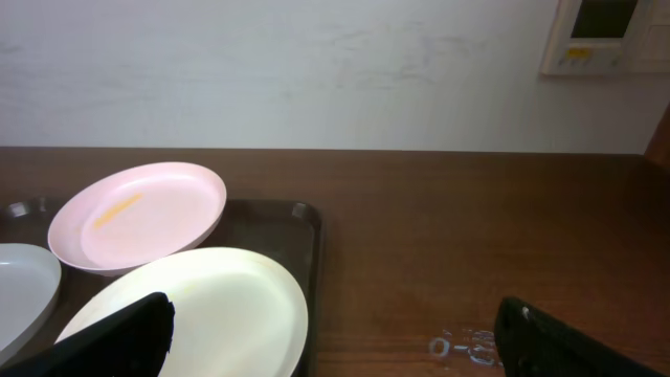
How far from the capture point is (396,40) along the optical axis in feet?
1.763

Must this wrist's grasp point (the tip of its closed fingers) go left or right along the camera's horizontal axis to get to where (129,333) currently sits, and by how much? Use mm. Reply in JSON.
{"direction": "left", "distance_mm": 46}

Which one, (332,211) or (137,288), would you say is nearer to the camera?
(137,288)

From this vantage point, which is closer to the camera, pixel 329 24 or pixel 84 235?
pixel 84 235

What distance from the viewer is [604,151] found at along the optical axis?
24.84 inches

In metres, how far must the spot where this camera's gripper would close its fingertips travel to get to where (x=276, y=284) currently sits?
0.231

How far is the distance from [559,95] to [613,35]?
0.108 meters

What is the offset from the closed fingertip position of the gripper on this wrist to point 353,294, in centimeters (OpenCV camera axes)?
(2.0, 6.7, 22.8)

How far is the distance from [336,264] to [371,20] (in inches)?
15.02

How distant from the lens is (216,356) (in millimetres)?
264

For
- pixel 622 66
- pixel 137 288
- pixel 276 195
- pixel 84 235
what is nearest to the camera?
pixel 137 288

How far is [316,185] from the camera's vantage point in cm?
50.9

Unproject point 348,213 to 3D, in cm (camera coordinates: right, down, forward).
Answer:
(2.1, 3.4, 44.4)

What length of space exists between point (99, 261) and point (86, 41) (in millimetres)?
392

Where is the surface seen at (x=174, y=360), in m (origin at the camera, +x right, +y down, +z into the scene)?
(-0.122, 0.134, 0.260)

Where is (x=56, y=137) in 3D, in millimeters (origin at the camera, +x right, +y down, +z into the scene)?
(-508, -91, 618)

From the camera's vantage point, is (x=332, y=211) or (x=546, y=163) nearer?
(x=332, y=211)

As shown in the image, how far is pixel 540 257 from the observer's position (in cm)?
37.3

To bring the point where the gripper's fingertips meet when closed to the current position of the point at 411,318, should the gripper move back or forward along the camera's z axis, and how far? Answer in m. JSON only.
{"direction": "forward", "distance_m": 0.204}

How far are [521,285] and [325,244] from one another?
0.206 m

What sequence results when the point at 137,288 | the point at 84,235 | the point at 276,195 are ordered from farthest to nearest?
1. the point at 276,195
2. the point at 84,235
3. the point at 137,288

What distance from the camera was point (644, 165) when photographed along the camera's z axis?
1.914 ft

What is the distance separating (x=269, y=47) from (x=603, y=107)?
0.584 metres

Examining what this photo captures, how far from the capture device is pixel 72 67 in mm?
559

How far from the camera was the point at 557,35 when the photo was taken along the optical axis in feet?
1.723

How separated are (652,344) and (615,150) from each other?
0.483m

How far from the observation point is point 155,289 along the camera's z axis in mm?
310
